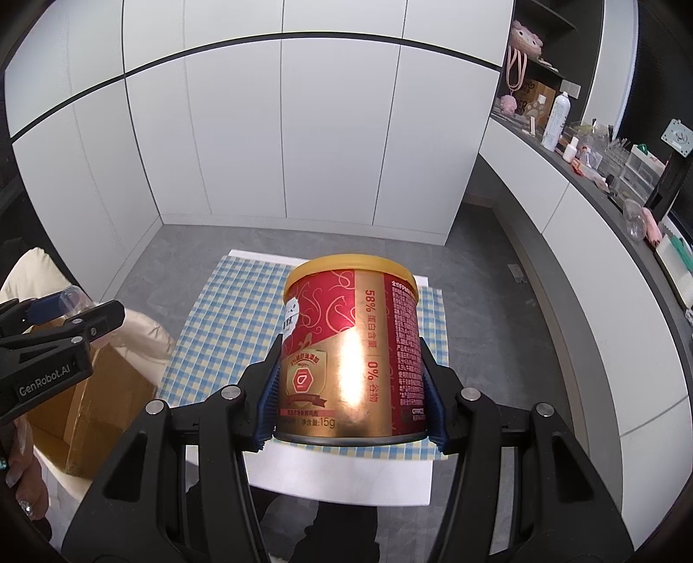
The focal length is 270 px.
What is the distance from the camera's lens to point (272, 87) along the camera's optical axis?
0.887 m

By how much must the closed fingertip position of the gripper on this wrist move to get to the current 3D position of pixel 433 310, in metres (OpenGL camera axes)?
(0.205, -0.052, -0.486)

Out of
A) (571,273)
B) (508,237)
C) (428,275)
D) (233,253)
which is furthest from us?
(508,237)

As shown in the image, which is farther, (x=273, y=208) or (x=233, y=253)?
(x=273, y=208)

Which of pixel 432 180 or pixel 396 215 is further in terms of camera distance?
pixel 396 215

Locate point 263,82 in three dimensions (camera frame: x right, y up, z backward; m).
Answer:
(-0.349, 0.797, -0.866)

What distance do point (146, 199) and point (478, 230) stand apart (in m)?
2.150

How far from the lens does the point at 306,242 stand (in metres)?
1.407

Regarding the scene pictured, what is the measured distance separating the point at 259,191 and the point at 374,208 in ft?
1.977

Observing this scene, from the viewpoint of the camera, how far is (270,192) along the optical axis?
50.79 inches

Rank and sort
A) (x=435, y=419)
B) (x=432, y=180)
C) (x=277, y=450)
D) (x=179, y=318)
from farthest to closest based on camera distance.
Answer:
(x=432, y=180)
(x=179, y=318)
(x=277, y=450)
(x=435, y=419)

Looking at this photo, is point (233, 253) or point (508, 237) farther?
point (508, 237)

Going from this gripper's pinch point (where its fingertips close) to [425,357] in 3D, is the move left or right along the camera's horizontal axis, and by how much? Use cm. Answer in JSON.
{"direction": "right", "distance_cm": 2.8}

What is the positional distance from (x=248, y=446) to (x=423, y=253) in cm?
144.4

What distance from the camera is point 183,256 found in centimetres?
127.3

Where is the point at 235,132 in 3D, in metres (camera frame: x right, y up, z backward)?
(-0.520, 0.653, -1.036)

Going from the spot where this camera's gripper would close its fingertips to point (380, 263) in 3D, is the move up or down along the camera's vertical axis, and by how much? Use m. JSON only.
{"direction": "up", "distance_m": 0.040}

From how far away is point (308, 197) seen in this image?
4.282 feet

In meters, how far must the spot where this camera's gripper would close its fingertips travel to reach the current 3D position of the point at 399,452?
0.397

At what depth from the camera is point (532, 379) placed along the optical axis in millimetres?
930

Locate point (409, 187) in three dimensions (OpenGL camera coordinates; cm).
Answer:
(30.0, 41.8, -122.6)

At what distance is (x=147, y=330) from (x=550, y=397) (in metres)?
1.491

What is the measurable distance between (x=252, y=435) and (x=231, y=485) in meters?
0.021

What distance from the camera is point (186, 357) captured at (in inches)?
18.66

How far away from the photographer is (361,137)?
3.459ft

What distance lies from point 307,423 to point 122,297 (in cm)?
153.7

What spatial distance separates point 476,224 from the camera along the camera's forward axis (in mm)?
1683
